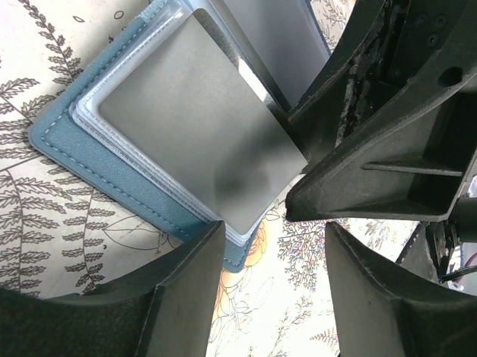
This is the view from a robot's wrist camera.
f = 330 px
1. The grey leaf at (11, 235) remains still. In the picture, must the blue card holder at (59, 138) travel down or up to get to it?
down
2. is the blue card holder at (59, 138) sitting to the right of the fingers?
no
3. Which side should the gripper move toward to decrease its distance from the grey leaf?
left
